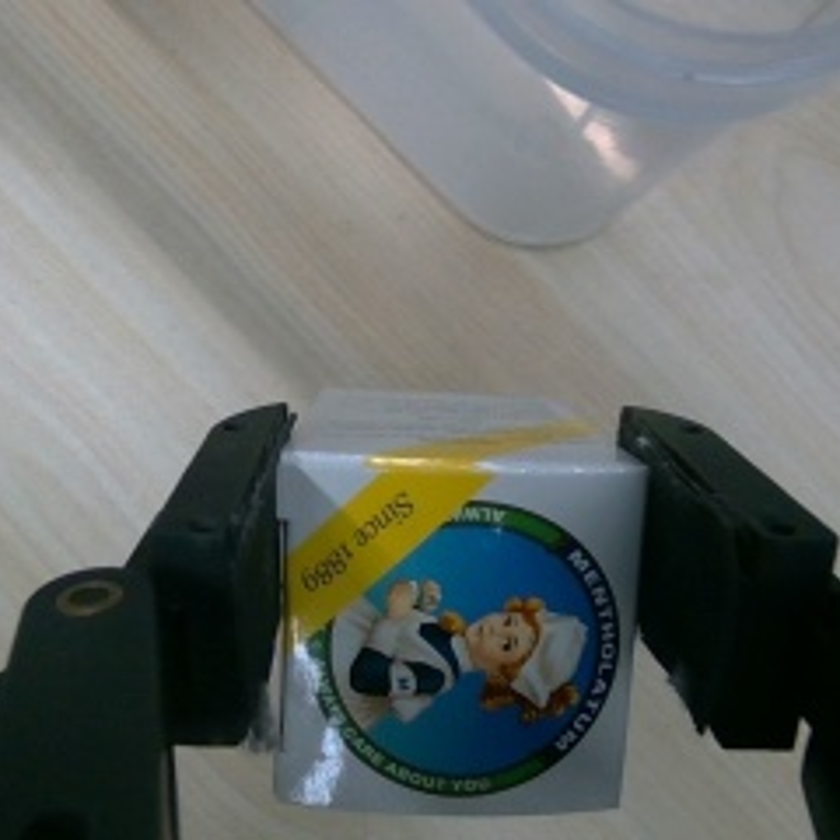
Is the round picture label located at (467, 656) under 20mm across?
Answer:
no
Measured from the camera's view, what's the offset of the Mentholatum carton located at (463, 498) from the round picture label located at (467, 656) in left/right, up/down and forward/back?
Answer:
1mm to the left, 17mm up, 2mm back
